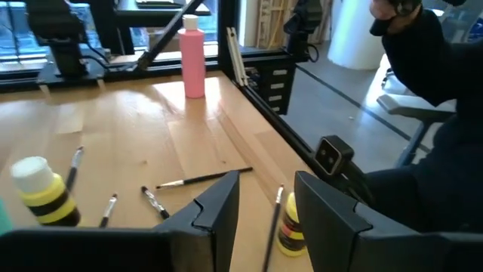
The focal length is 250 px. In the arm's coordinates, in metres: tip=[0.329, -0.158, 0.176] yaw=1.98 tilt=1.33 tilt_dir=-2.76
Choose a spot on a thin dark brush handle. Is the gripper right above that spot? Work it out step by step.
Thin dark brush handle: at (277, 207)
Going straight down, the gripper lands: below the image
Offset right in the image ≈ 0.049 m
Offset up in the image ≈ 0.135 m
Image right, in the arm's axes = (cos(yaw), sin(yaw)) = (cos(1.98), sin(1.98)) = (-0.398, 0.917)
Image up, in the arm's axes = (-sin(yaw), cos(yaw)) = (-0.917, -0.398)
Move = offset right · image right + offset up · image up = 0.049 · (-0.398, 0.917) + 0.135 · (-0.917, -0.398) = (-0.143, -0.009) m
Target = tip + move = (0.329, -0.158) + (-0.143, -0.009) = (0.186, -0.167) m
Distance to move = √((-0.143)² + (-0.009)²) = 0.143 m
Lined up (within 0.02 m)? 0.143 ≥ 0.02, so no
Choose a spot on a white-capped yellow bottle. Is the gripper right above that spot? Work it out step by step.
White-capped yellow bottle: at (44, 193)
Going straight down, the gripper lands: below the image
Offset right in the image ≈ -0.188 m
Offset up in the image ≈ 0.078 m
Image right, in the arm's axes = (cos(yaw), sin(yaw)) = (cos(1.98), sin(1.98)) = (-0.398, 0.917)
Image up, in the arm's axes = (-sin(yaw), cos(yaw)) = (-0.917, -0.398)
Move = offset right · image right + offset up · image up = -0.188 · (-0.398, 0.917) + 0.078 · (-0.917, -0.398) = (0.003, -0.203) m
Target = tip + move = (0.329, -0.158) + (0.003, -0.203) = (0.332, -0.361) m
Distance to move = √(0.003² + (-0.203)²) = 0.203 m
Lined up (within 0.02 m)? 0.203 ≥ 0.02, so no
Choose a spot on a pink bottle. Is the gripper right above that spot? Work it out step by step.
Pink bottle: at (192, 35)
Going straight down, the gripper lands: below the image
Offset right in the image ≈ -0.107 m
Offset up in the image ≈ 0.415 m
Image right, in the arm's axes = (cos(yaw), sin(yaw)) = (cos(1.98), sin(1.98)) = (-0.398, 0.917)
Image up, in the arm's axes = (-sin(yaw), cos(yaw)) = (-0.917, -0.398)
Move = offset right · image right + offset up · image up = -0.107 · (-0.398, 0.917) + 0.415 · (-0.917, -0.398) = (-0.338, -0.263) m
Target = tip + move = (0.329, -0.158) + (-0.338, -0.263) = (-0.009, -0.421) m
Distance to move = √((-0.338)² + (-0.263)²) = 0.428 m
Lined up (within 0.02 m)? 0.428 ≥ 0.02, so no
